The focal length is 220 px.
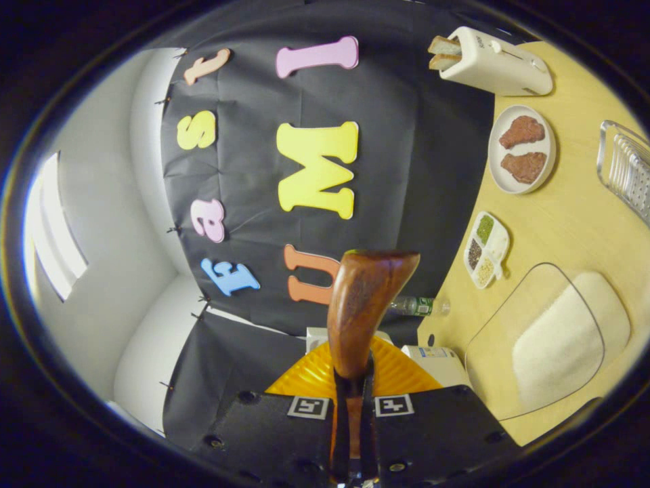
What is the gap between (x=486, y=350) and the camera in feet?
1.00

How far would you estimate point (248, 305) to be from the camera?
3.615 feet

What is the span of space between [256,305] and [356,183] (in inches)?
33.82

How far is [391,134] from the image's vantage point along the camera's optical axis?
1.762ft

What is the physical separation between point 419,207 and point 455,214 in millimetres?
122

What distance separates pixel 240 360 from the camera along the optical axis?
3.812 ft

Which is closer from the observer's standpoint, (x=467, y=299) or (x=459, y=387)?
(x=459, y=387)

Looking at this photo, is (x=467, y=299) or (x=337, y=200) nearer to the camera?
(x=467, y=299)

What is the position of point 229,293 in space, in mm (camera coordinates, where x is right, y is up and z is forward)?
(-547, -307, 1116)

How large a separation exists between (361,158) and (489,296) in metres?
0.56

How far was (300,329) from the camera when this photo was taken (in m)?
1.04

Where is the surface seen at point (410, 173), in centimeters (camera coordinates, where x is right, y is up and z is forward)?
(25.0, 24.2, 58.0)

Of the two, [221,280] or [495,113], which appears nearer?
[495,113]

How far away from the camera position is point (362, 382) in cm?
8.4

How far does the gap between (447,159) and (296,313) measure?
96.6cm

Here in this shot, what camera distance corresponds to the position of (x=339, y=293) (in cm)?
8.1

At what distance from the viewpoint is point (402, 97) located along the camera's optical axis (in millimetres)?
454

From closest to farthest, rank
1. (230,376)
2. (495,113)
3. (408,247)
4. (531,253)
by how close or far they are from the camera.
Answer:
(531,253), (495,113), (408,247), (230,376)

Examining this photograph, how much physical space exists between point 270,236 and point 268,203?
158 millimetres

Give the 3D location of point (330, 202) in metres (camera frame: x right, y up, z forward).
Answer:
(0.016, 0.160, 0.736)

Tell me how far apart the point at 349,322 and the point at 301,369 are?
4.4cm

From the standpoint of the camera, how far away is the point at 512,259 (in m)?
0.31

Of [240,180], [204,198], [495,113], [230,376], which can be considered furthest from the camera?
[230,376]
